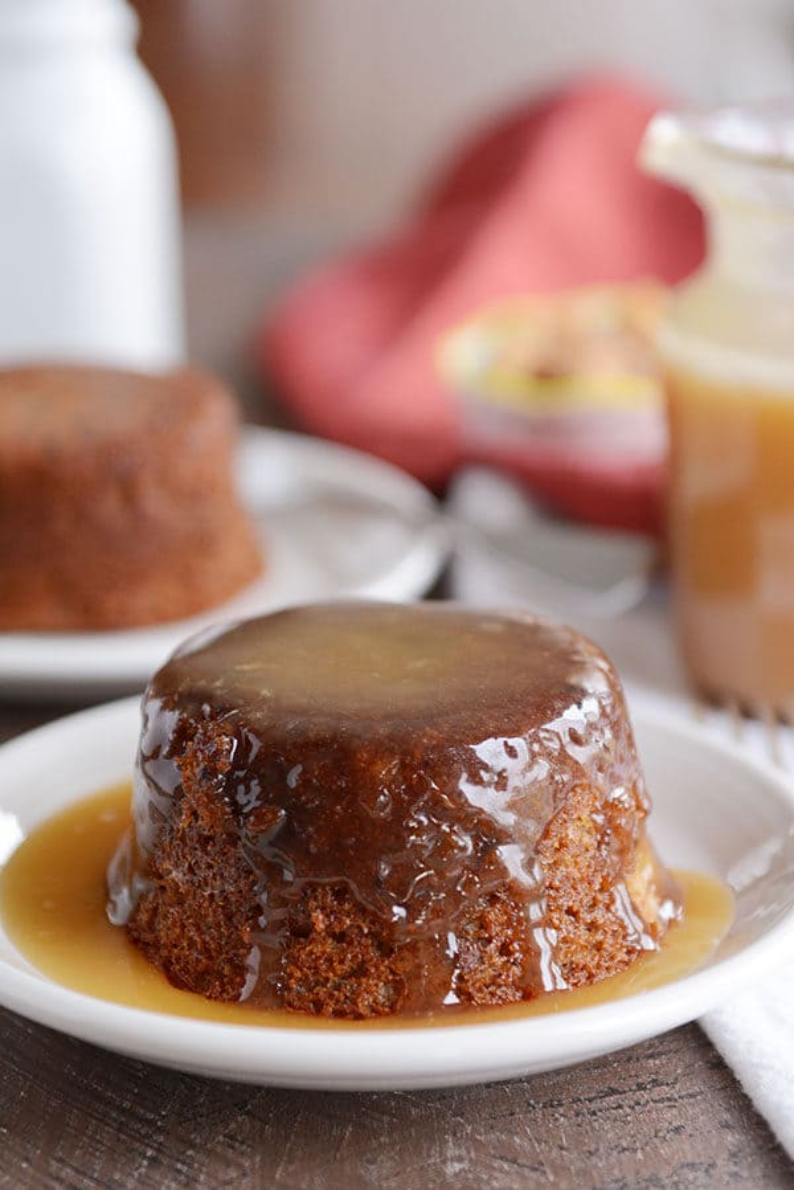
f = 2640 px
> Next: depth of the red cloth at (477, 258) minus depth of pixel (252, 663). Report lengths in mm.
~300mm
> Give me the range from the camera to the brown cake at (387, 814). Report lengths in mm.
~395mm
> Pixel (605, 400) is how far from the camera? Report lengths in mm.
~591mm
> From this vantage point, how far off is pixel (60, 771)? Report lengths in mm.
~445mm
> How far does the brown cake at (387, 814) sit from the red cloth at (477, 258)? Report lengths in mm.
~346mm
> What's the spatial distance between pixel (335, 772) and pixel (605, 400)? Report lengths in mm.
~215mm
